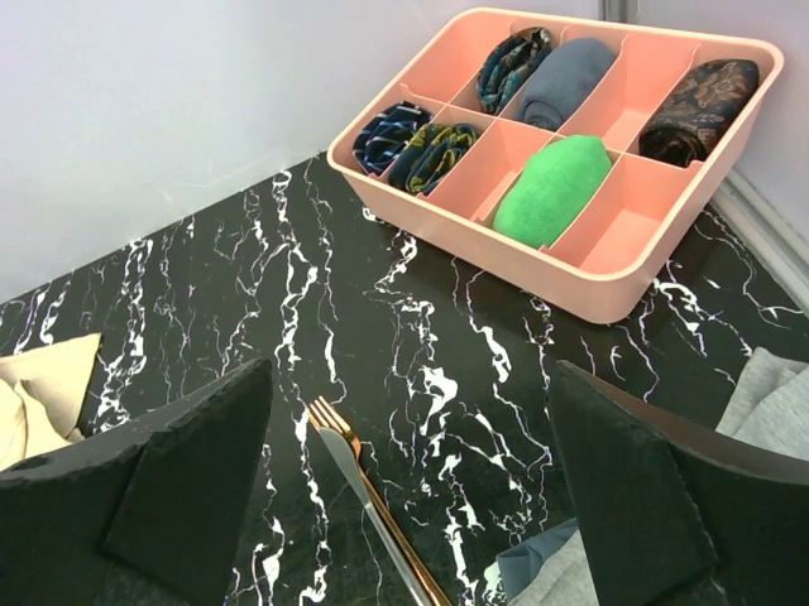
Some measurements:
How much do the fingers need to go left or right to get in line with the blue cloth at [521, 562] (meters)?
0.071 m to the right

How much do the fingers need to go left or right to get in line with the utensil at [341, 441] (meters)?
0.052 m to the left

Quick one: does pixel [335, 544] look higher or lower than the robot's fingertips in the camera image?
lower

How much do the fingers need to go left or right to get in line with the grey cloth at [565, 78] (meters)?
0.134 m to the right

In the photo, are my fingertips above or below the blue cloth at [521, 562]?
above

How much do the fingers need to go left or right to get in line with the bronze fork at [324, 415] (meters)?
0.071 m to the left

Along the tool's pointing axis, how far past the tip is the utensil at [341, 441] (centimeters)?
9.3 cm

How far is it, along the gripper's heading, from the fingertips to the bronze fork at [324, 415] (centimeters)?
12.1 cm

